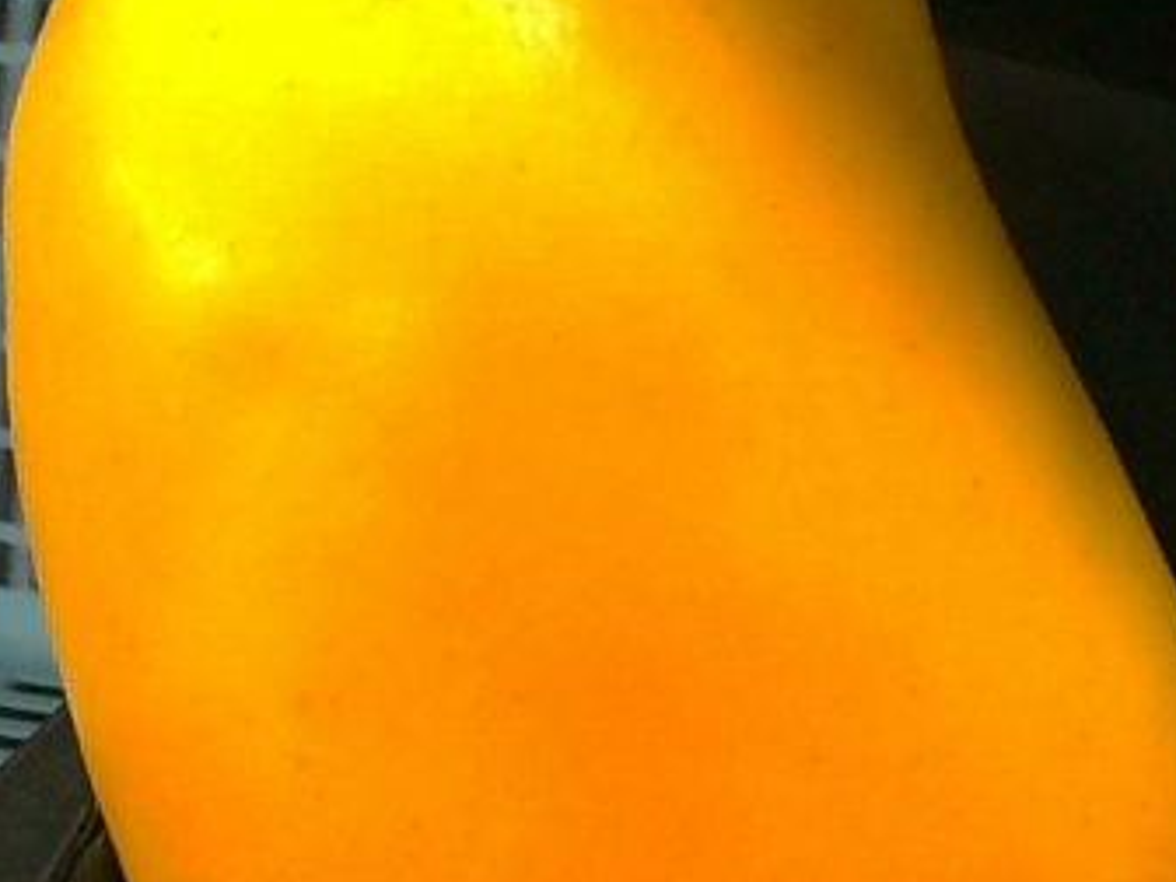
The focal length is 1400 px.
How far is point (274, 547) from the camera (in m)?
0.063
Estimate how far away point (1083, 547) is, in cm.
6.3
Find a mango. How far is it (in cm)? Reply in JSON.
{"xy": [603, 439], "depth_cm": 6.2}
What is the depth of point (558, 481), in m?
0.062
